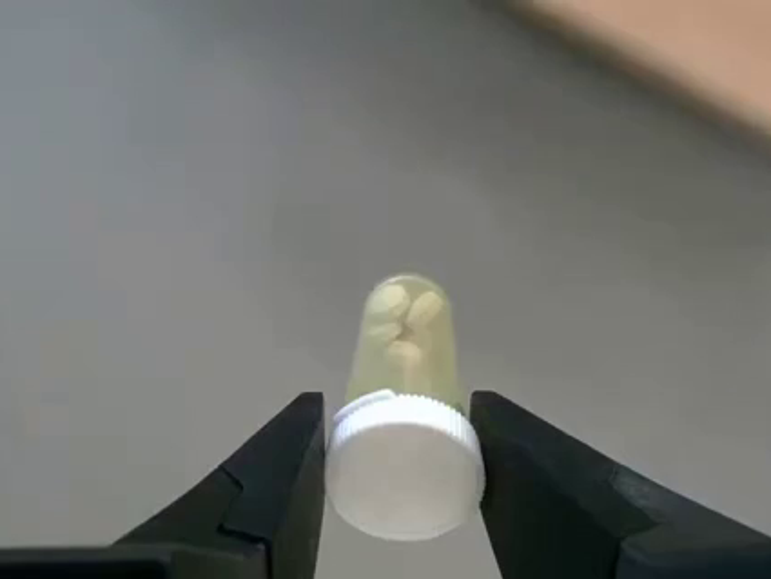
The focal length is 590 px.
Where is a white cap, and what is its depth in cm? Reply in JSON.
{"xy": [405, 463], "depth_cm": 9.3}
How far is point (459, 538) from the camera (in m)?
0.260
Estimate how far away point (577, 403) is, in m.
0.246
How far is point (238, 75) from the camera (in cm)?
25.6
